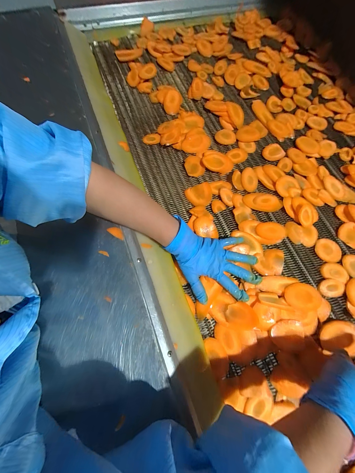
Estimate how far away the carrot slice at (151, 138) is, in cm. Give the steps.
Edge pixels: (142, 140), (160, 138)
Actual size ≈ 5.0 cm
Size in the image = √((160 - 142)² + (140 - 138)²) = 18 px
Focal length ≈ 180 px
Depth = focal length · actual size / size in the image = 180 · 5.0 / 18 = 50.0 cm
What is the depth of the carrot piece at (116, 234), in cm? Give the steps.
Edge pixels: (106, 229), (124, 238)
Actual size ≈ 3.7 cm
Size in the image = √((124 - 106)² + (238 - 229)²) = 20 px
Depth = focal length · actual size / size in the image = 180 · 3.7 / 20 = 33.3 cm
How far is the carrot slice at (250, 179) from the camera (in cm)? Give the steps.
Edge pixels: (245, 168), (252, 192)
Actual size ≈ 6.2 cm
Size in the image = √((252 - 245)² + (192 - 168)²) = 25 px
Depth = focal length · actual size / size in the image = 180 · 6.2 / 25 = 44.6 cm
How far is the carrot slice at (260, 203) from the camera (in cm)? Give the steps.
Edge pixels: (242, 199), (282, 204)
Actual size ≈ 9.5 cm
Size in the image = √((282 - 242)² + (204 - 199)²) = 40 px
Depth = focal length · actual size / size in the image = 180 · 9.5 / 40 = 42.8 cm
